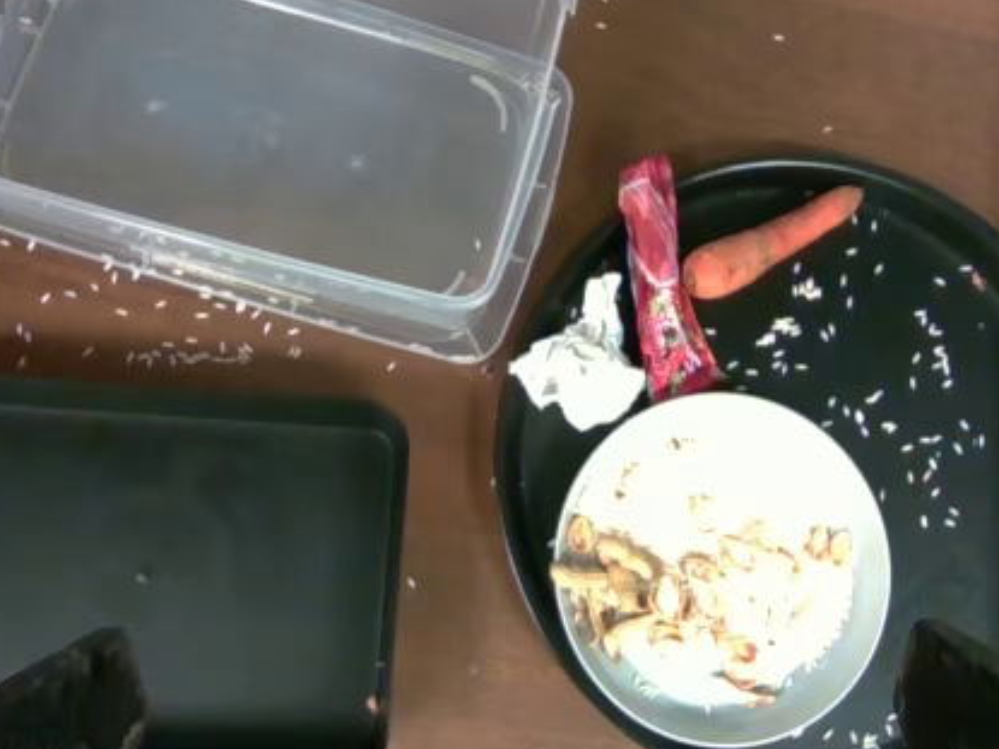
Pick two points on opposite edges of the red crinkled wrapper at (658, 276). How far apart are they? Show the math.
True span ≈ 12.9 cm
Opposite edges: (631, 167), (688, 391)
Span in pixels = √((688 - 631)² + (391 - 167)²) = 231 px
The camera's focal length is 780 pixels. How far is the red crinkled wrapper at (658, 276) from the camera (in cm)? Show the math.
Distance = focal length · true span / span in pixels = 780 · 12.9 / 231 = 43.6 cm
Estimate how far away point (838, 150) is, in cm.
49.1
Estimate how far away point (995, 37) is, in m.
0.52
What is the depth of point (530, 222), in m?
0.46
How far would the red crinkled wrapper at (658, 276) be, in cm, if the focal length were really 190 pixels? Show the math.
Distance = focal length · true span / span in pixels = 190 · 12.9 / 231 = 10.6 cm
